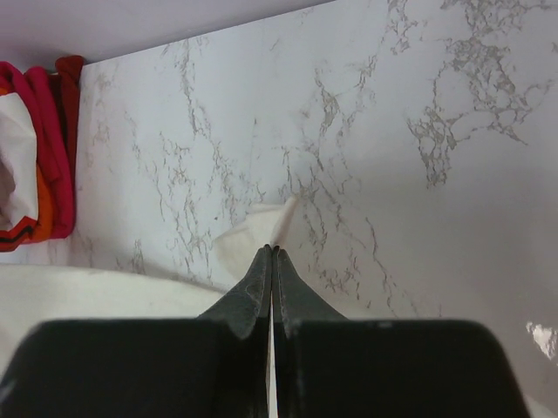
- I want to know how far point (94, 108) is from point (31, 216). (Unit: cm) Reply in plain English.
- About 15.9 cm apart.
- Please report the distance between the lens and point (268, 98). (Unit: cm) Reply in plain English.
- Its depth is about 29.2 cm.
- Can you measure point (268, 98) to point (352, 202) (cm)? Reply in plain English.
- About 11.9 cm, straight-line.
